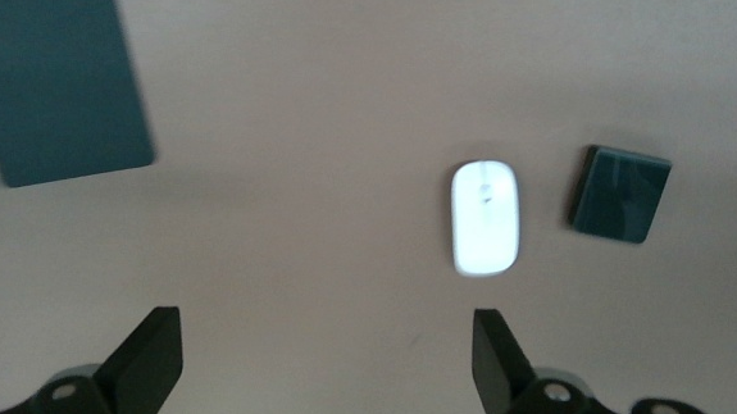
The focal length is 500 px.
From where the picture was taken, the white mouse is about 17.7 inches away.
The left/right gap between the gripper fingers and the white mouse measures 4.9 inches right.
